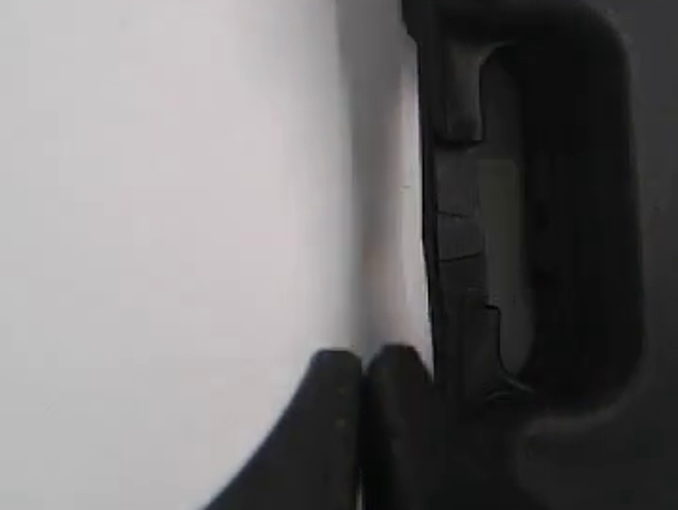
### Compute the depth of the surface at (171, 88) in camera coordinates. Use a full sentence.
In this image, the depth of the surface at (171, 88) is roughly 28.2 centimeters.

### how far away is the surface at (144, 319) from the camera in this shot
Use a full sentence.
The range from the camera to the surface at (144, 319) is 27.8 centimeters.

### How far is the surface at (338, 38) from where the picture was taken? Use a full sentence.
The distance between the camera and the surface at (338, 38) comes out to 29.5 centimeters.

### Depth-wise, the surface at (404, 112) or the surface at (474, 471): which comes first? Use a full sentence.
Comparing the surface at (404, 112) and the surface at (474, 471), the smaller distance from the camera belongs to the surface at (474, 471).

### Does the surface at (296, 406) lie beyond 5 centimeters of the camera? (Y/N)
Y

